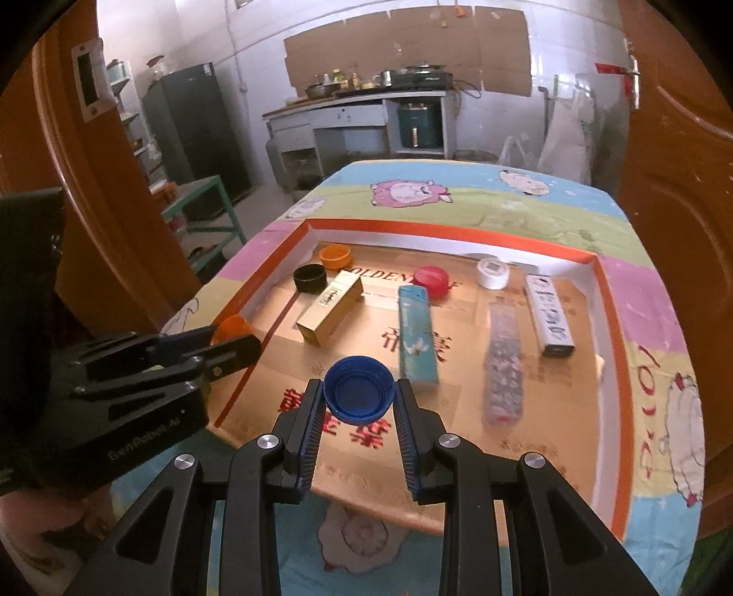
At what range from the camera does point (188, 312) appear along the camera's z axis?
0.27 metres

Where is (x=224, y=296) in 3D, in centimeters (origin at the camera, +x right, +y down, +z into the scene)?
(-14.6, -1.9, 27.7)

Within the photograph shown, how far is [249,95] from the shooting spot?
188.1 cm

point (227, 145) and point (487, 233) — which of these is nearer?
point (487, 233)

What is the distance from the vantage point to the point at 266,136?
7.116 feet

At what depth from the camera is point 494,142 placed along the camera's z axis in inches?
57.83

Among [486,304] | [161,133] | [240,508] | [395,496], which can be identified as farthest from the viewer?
[161,133]

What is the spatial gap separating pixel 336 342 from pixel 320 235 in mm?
149

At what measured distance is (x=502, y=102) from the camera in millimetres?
1257

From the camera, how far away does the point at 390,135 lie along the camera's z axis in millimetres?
1394

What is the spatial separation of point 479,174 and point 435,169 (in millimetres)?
80

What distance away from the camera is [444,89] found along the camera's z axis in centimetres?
105.4

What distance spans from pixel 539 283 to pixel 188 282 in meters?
0.36

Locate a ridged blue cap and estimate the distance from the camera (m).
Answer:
[358, 395], 0.120 m

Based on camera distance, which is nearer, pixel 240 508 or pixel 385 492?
pixel 240 508

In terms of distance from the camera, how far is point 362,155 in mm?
1741

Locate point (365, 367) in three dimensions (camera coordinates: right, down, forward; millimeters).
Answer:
(2, 24, 124)

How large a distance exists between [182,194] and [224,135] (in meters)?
1.37
